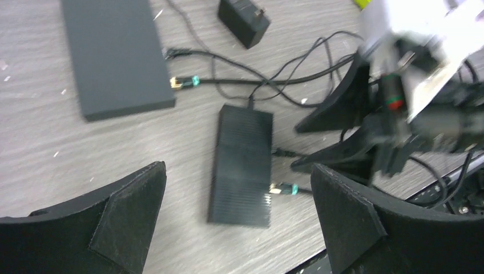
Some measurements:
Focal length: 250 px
### Please give distance of the plug at column 242, row 16 from the ribbed black box at column 241, row 182.
around 21.6 cm

### Measured side to side, is the ribbed black box at column 241, row 182 larger than 3.1 cm?
yes

### From the image, estimate how long the ribbed black box at column 241, row 182 really is.
around 13.4 cm

### Which one is less deep in the scene, the ribbed black box at column 241, row 182 or the plug at column 242, row 16?
the ribbed black box

